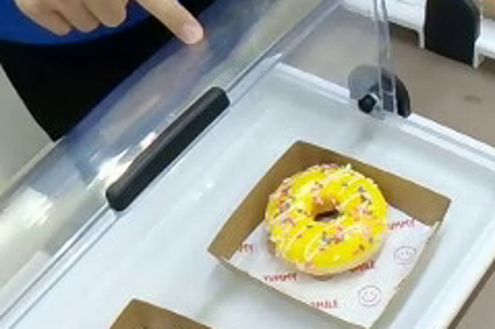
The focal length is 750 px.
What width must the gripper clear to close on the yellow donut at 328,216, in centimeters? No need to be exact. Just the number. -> 9
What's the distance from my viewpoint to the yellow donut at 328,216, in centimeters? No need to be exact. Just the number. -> 58
